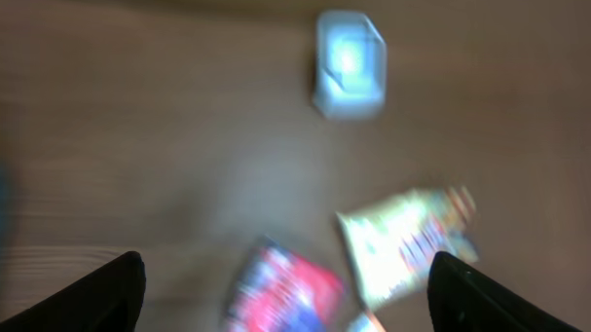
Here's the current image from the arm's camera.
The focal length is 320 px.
- Find the distance between the packet @ column 412, row 225 and the camera. [cm]
- 47.0 centimeters
- Tell me whether the packet @ column 412, row 225 is left or right of the end effector.
- right
